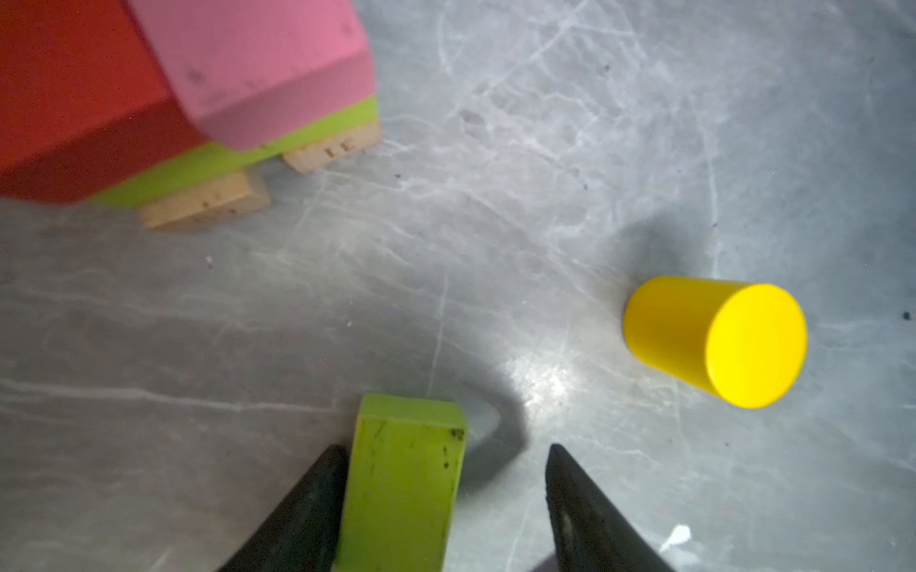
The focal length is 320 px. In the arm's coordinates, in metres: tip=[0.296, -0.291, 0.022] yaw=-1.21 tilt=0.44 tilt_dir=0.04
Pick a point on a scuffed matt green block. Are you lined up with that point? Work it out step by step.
Scuffed matt green block: pixel (401, 495)
Where the gripper would land: (444, 465)
Gap right in the image ≈ -0.012 m
Gap up in the image ≈ -0.002 m
Image right, in the arm's axes = (cos(yaw), sin(yaw)) = (cos(-1.21), sin(-1.21)) = (0.353, -0.936)
Image up, in the arm's axes = (-sin(yaw), cos(yaw)) = (0.936, 0.353)
Move = gap right * image right + gap up * image up = -0.012 * (0.353, -0.936) + (-0.002) * (0.936, 0.353) = (-0.006, 0.011) m
New position = tip + move = (0.296, -0.291) + (-0.006, 0.011) = (0.290, -0.280) m
Length of the move = sqrt((-0.006)^2 + 0.011^2) = 0.013 m
Lined up (within 0.02 m)? 0.013 < 0.02, so yes
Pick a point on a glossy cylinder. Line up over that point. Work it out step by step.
Glossy cylinder: pixel (713, 341)
Where the gripper would land: (444, 465)
Gap right in the image ≈ 0.064 m
Gap up in the image ≈ 0.037 m
Image right, in the arm's axes = (cos(yaw), sin(yaw)) = (cos(-1.21), sin(-1.21)) = (0.353, -0.936)
Image up, in the arm's axes = (-sin(yaw), cos(yaw)) = (0.936, 0.353)
Move = gap right * image right + gap up * image up = 0.064 * (0.353, -0.936) + 0.037 * (0.936, 0.353) = (0.057, -0.047) m
New position = tip + move = (0.296, -0.291) + (0.057, -0.047) = (0.353, -0.338) m
Length of the move = sqrt(0.057^2 + (-0.047)^2) = 0.074 m
Lined up before the move (within 0.02 m)? 0.074 >= 0.02, so no
